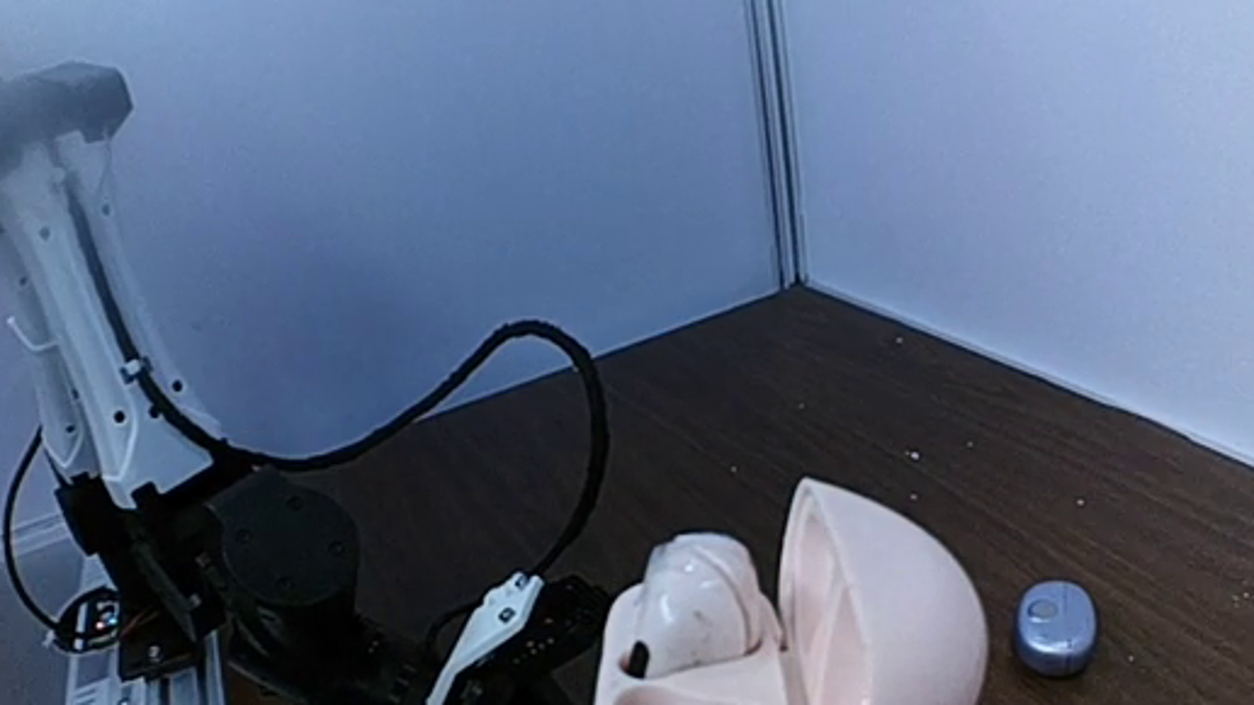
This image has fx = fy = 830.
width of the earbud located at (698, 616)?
1.3 cm
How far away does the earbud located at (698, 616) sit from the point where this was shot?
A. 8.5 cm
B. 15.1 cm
A.
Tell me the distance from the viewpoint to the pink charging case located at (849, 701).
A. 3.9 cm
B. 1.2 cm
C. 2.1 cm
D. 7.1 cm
D.
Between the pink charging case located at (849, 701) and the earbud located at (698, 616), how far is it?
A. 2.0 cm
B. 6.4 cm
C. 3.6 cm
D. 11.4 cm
A.
